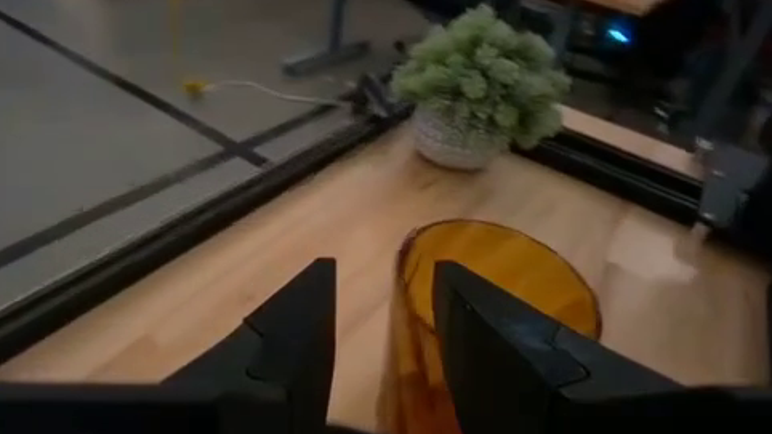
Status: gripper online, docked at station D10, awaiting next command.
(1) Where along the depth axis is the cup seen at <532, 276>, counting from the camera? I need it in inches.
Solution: ~9.5 inches
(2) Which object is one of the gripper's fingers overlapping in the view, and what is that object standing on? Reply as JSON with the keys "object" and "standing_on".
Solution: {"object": "amber see-through container", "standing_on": "wooden tabletop"}
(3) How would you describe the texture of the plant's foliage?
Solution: The foliage looks bushy and frilly, with dense clusters of small pale green leaves.
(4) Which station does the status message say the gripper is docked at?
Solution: Station D10
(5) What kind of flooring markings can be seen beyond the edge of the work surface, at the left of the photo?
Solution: Dark lines on a grey floor
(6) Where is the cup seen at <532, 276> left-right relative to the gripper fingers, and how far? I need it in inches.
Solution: 3.1 inches to the right
